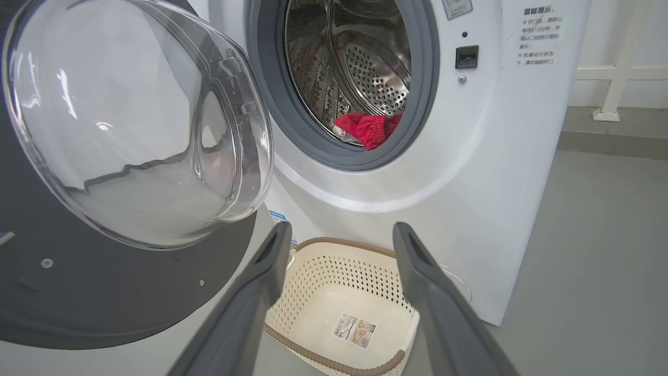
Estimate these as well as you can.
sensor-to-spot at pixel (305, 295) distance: 58 cm
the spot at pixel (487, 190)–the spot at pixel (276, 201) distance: 48 cm
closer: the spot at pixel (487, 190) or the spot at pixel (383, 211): the spot at pixel (487, 190)
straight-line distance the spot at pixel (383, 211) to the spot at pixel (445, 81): 23 cm
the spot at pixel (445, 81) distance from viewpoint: 29 cm
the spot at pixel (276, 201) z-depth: 66 cm
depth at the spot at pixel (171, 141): 24 cm
